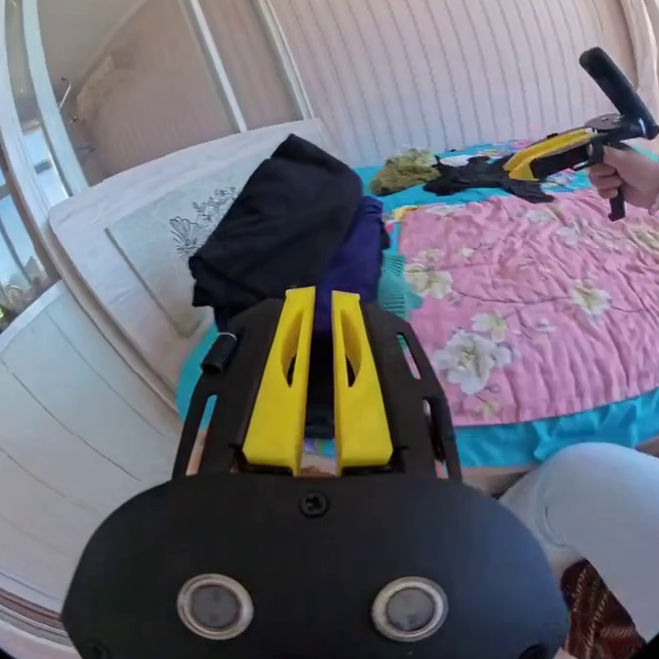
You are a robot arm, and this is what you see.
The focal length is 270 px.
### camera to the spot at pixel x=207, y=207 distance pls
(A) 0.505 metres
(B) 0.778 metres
(B)

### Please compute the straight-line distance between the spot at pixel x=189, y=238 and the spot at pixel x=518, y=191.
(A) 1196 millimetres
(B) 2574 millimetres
(A)

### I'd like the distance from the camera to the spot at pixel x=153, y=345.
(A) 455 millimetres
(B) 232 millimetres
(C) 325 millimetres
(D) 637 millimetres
(D)

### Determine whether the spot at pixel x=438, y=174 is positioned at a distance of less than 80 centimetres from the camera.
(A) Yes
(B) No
(B)

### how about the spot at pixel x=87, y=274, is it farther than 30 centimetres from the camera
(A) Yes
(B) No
(A)

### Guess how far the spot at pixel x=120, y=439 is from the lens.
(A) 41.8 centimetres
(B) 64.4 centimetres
(B)

